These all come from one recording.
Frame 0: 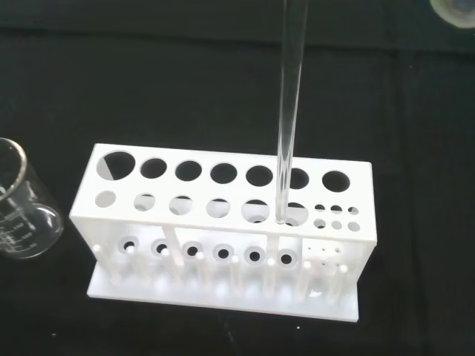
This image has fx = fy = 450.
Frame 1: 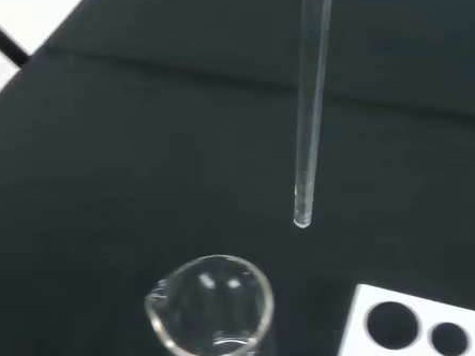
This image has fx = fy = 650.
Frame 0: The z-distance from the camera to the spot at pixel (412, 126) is 50.2 centimetres.
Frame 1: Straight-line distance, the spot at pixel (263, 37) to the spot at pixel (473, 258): 32.5 centimetres.
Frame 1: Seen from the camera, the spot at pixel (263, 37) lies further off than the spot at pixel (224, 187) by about 12.7 centimetres.
